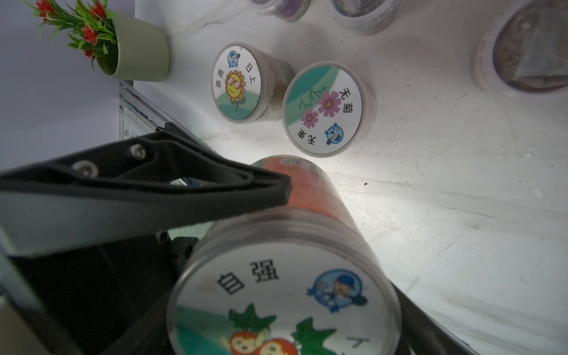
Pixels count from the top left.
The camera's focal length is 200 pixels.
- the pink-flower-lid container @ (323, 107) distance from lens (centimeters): 18.8
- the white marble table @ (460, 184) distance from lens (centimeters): 21.9
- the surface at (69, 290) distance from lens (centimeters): 6.9
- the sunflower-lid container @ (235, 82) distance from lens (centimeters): 23.3
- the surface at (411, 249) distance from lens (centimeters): 26.0
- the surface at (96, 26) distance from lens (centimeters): 30.1
